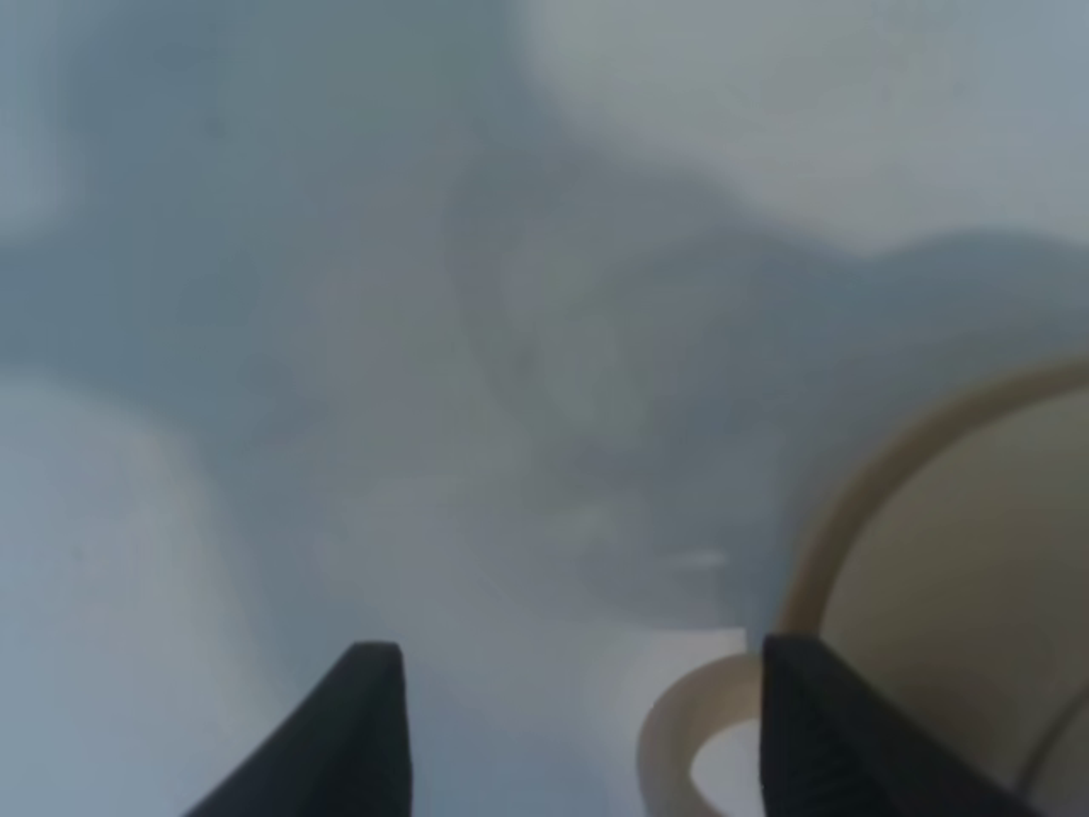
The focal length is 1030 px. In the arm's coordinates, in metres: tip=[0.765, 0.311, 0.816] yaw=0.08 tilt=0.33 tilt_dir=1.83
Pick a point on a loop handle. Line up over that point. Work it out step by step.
Loop handle: pixel (664, 756)
Where the gripper would land: (594, 530)
Error right in the picture ≈ 0.013 m
Error up in the picture ≈ -0.045 m
Picture right, in the arm's axes = (cos(yaw), sin(yaw)) = (cos(0.08), sin(0.08)) = (0.997, 0.080)
Picture up, in the arm's axes = (-sin(yaw), cos(yaw)) = (-0.080, 0.997)
Move = error right * picture right + error up * picture up = 0.013 * (0.997, 0.080) + (-0.045) * (-0.080, 0.997) = (0.017, -0.044) m
Target = tip + move = (0.765, 0.311) + (0.017, -0.044) = (0.782, 0.267) m
Distance to move = sqrt(0.017^2 + (-0.044)^2) = 0.047 m
Lined up before moving (within 0.02 m)? 0.047 >= 0.02, so no
